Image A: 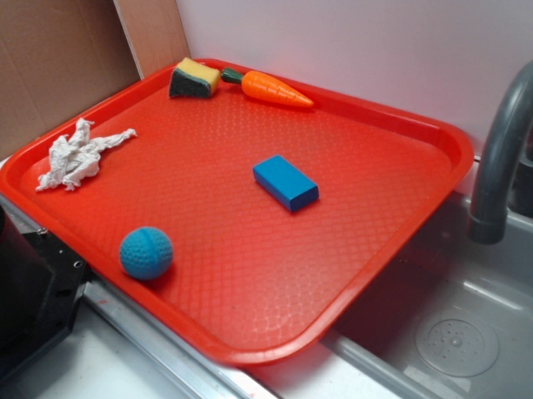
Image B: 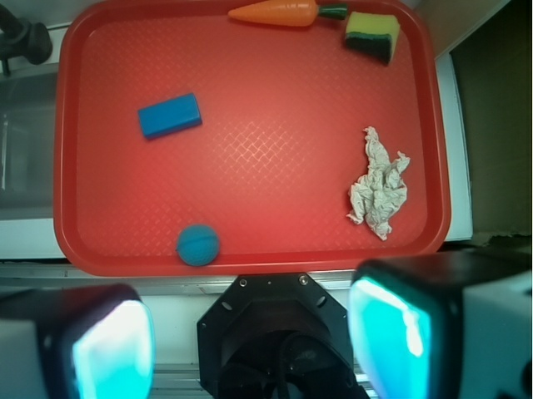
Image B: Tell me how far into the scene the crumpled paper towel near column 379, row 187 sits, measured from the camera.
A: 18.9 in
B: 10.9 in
B
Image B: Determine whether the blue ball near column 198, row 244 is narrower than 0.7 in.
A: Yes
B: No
B
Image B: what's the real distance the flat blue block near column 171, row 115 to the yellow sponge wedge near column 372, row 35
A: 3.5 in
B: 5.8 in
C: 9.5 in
C
